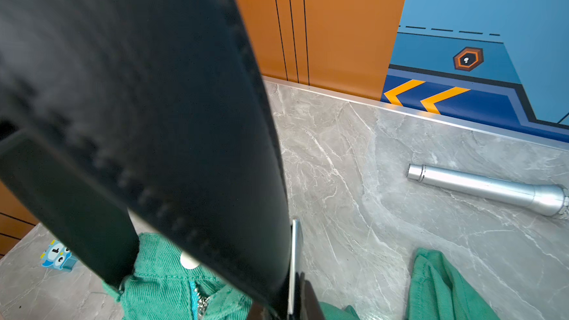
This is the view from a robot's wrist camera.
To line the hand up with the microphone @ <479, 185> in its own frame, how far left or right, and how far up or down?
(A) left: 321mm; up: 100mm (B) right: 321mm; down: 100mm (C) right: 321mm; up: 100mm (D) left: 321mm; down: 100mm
(B)

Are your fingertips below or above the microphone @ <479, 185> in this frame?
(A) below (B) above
(A)

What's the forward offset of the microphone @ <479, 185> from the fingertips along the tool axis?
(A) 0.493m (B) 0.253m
(B)

